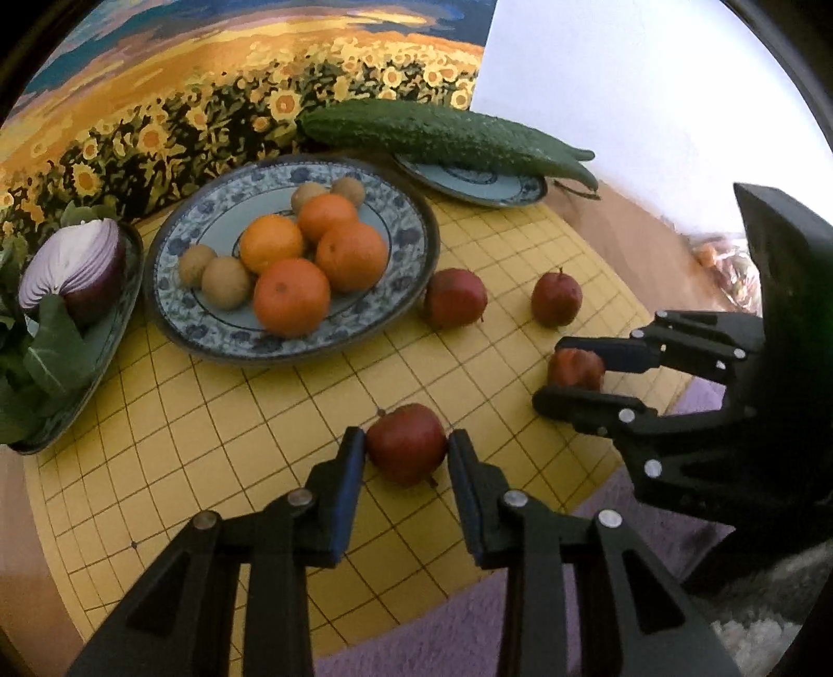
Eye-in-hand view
Q: Hey, how wide's the dark red apple at (x=406, y=442) in cm?
A: In reality, the dark red apple at (x=406, y=442) is 2.7 cm wide.
Q: Camera distance of the dark red apple at (x=406, y=442) in cm?
A: The dark red apple at (x=406, y=442) is at a depth of 10.5 cm.
Q: How far off is the big blue patterned plate at (x=218, y=212) from the dark red apple at (x=406, y=442) in cm?
A: In the real scene, the dark red apple at (x=406, y=442) and the big blue patterned plate at (x=218, y=212) are separated by 19.2 cm, point to point.
Q: What is the depth value of the big blue patterned plate at (x=218, y=212) in cm?
A: From the viewpoint of this photo, the big blue patterned plate at (x=218, y=212) is 17.5 cm away.
